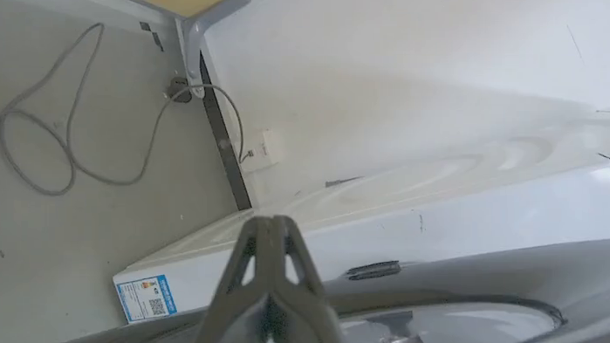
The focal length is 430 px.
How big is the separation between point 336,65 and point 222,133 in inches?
13.54

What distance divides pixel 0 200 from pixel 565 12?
3.527 ft

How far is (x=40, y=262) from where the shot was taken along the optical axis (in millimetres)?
604

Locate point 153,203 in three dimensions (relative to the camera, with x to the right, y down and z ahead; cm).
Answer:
(-31.0, 6.7, 85.0)

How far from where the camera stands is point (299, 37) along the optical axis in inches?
43.84

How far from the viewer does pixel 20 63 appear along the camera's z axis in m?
0.675

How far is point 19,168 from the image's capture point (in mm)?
620

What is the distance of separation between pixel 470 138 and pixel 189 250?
2.159ft

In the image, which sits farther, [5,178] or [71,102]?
[71,102]

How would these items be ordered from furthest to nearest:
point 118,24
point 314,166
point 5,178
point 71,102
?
1. point 314,166
2. point 118,24
3. point 71,102
4. point 5,178

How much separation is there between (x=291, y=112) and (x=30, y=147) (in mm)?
636

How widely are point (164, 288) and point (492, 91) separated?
31.00 inches

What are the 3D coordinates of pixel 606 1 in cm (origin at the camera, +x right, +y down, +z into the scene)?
(58.9, -33.2, 86.9)

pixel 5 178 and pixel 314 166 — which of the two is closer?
pixel 5 178

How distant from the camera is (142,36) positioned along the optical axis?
3.201 feet

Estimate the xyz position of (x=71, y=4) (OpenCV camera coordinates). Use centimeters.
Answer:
(-44.5, -31.7, 80.0)

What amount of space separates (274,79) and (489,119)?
532mm

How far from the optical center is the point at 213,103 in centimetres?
112.6

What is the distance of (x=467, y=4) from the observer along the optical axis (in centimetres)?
96.8

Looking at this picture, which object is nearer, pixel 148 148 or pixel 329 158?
pixel 148 148

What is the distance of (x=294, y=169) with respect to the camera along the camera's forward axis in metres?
1.136

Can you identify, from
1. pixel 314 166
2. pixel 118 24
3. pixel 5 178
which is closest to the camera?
pixel 5 178

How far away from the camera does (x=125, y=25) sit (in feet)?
3.051
